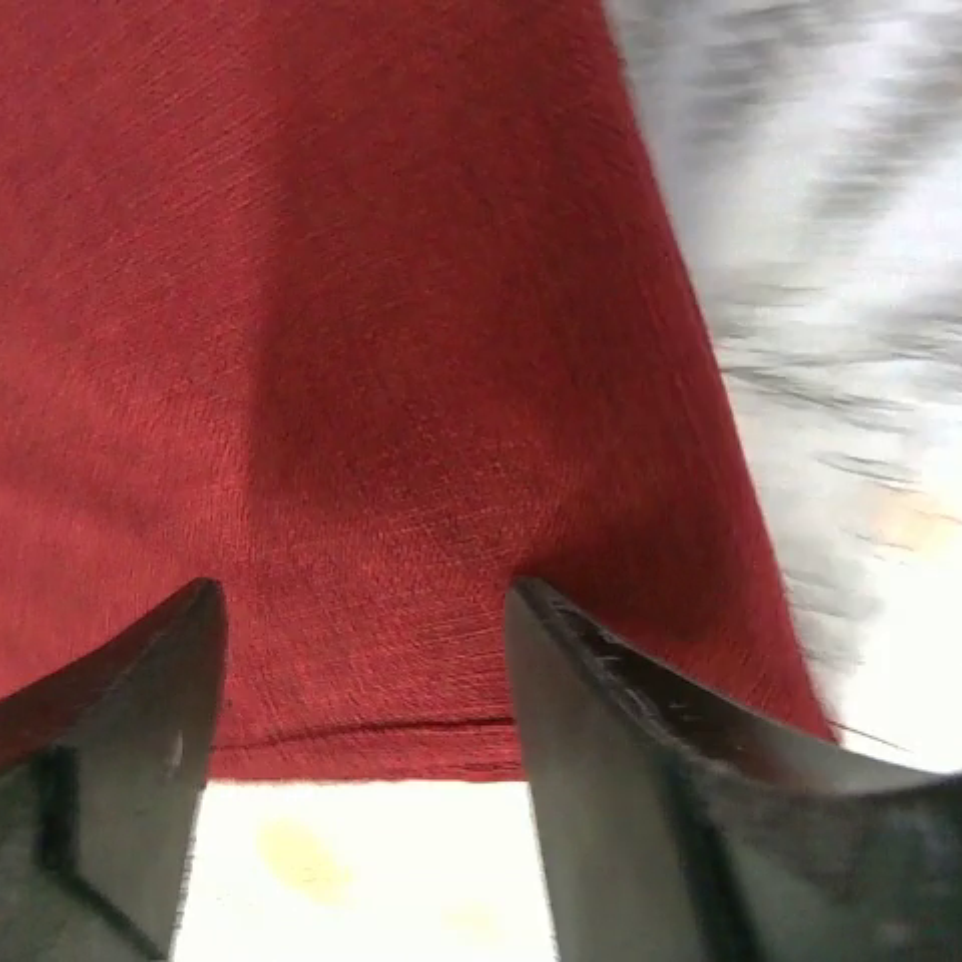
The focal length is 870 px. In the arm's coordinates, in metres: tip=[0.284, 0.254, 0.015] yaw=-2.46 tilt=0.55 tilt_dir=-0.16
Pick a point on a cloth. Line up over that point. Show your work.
Cloth: pixel (97, 301)
Going straight down, the gripper lands at: (386, 567)
Error right in the picture ≈ -0.054 m
Error up in the picture ≈ 0.044 m
Picture right, in the arm's axes = (cos(yaw), sin(yaw)) = (cos(-2.46), sin(-2.46)) = (-0.777, -0.630)
Picture up, in the arm's axes = (-sin(yaw), cos(yaw)) = (0.630, -0.777)
Move = error right × picture right + error up × picture up = -0.054 × (-0.777, -0.630) + 0.044 × (0.630, -0.777) = (0.070, 0.000) m
New position = tip + move = (0.284, 0.254) + (0.070, 0.000) = (0.354, 0.254) m
Distance to move = √(0.070² + 0.000²) = 0.070 m
Lined up before moving (within 0.02 m)? 0.070 ≥ 0.02, so no
